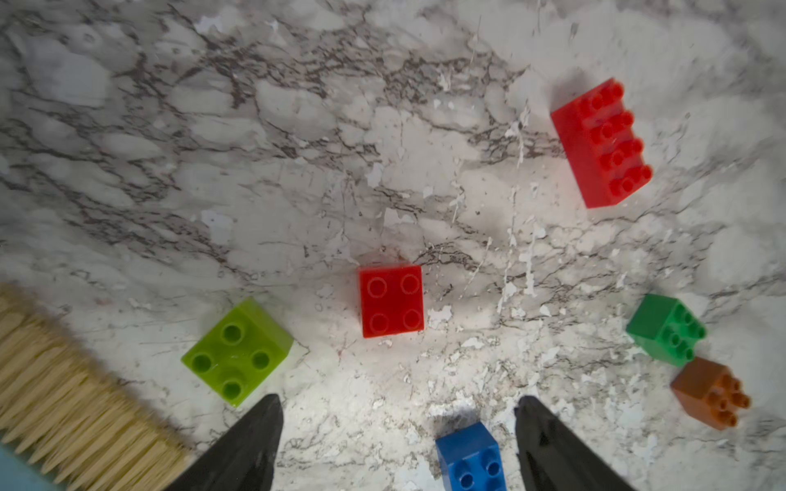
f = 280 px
If the green brick at pixel x=233, y=359 got shoved away from the blue brick at pixel x=468, y=451, would it move to the right from the camera's view?
no
With only leftward moves allowed in the camera's view, which of the blue brick at pixel x=468, y=451 or the green brick at pixel x=233, y=359 should be moved to close the gap between them?
the blue brick
